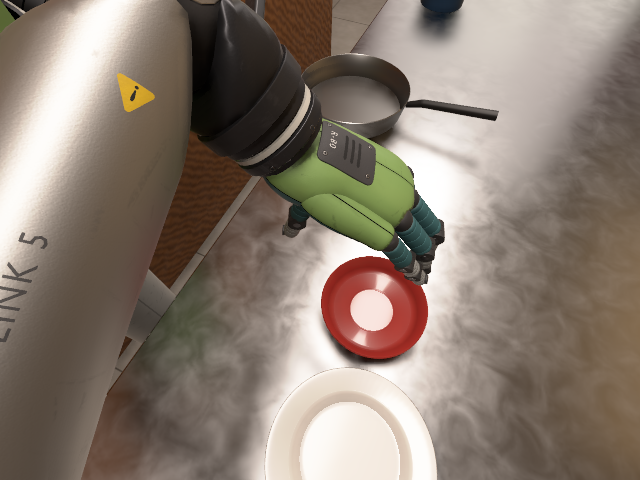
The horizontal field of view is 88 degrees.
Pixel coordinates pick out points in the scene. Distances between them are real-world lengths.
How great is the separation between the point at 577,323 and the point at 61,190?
0.736 meters

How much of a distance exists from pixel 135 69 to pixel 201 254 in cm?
165.4

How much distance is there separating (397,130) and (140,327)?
2.570 ft

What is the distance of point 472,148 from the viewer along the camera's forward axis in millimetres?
801

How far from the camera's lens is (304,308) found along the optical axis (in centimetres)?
59.5

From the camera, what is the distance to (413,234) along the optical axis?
22.9cm

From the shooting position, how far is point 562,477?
46.9 cm

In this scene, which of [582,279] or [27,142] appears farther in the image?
[582,279]

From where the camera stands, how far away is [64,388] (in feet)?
0.308

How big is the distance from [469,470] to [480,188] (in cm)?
53.6

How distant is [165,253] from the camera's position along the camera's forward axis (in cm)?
144.1

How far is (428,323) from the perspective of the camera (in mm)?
582

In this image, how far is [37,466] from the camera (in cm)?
8.9

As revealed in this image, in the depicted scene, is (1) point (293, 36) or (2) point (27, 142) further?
(1) point (293, 36)

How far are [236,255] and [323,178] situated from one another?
1.622 feet

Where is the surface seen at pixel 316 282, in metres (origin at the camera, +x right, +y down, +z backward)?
(-0.007, 0.080, -0.621)

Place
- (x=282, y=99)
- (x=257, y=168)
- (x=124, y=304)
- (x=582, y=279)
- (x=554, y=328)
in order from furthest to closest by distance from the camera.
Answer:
(x=582, y=279) → (x=554, y=328) → (x=257, y=168) → (x=282, y=99) → (x=124, y=304)

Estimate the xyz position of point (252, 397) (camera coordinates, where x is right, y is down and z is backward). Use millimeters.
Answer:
(-106, 248, -521)

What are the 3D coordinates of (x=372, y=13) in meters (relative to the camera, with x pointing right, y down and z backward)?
(0.457, -1.970, -2.880)

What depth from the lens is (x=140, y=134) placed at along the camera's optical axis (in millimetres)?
107

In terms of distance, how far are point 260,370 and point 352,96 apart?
720 mm

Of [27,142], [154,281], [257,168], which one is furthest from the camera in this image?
[154,281]
